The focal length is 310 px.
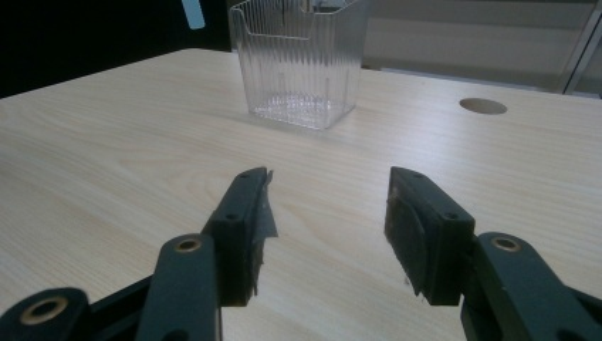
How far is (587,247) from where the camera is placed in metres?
0.17

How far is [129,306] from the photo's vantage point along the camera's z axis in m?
0.06

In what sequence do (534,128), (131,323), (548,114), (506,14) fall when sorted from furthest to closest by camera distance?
(506,14) > (548,114) > (534,128) > (131,323)

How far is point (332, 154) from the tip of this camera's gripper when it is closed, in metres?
0.16

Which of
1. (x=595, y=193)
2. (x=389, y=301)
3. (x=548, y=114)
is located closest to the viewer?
(x=389, y=301)

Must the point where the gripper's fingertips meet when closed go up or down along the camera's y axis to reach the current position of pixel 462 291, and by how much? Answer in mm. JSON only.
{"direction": "down", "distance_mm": 23}

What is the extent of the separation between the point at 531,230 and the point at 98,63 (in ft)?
2.90

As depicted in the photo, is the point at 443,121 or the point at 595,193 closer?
the point at 595,193

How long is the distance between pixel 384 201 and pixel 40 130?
0.35 m

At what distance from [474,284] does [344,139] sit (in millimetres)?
225

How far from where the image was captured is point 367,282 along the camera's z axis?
16.0 centimetres

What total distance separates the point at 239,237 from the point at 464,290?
2.12 inches

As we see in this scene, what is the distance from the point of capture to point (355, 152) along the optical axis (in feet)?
0.88

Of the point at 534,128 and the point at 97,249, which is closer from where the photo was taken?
the point at 97,249

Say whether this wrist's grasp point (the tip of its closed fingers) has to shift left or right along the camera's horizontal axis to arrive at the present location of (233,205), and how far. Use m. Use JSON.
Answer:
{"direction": "left", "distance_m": 0.026}

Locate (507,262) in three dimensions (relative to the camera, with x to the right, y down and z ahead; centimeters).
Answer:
(4.1, 1.8, 6.0)

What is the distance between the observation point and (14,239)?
0.624ft

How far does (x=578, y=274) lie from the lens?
0.16 m

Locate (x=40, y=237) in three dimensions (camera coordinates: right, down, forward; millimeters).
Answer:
(-162, 42, 190)

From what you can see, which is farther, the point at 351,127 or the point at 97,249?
the point at 351,127

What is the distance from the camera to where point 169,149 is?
278 millimetres

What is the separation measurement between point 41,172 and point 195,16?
180 millimetres

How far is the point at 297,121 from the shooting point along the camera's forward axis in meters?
0.31

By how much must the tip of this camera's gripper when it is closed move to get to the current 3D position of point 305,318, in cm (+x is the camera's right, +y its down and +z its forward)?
(-0.6, 6.3, 3.1)

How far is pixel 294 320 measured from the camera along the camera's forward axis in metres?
0.14

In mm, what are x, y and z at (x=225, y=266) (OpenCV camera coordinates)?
(-18, 22, 72)

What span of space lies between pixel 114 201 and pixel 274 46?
18.2 cm
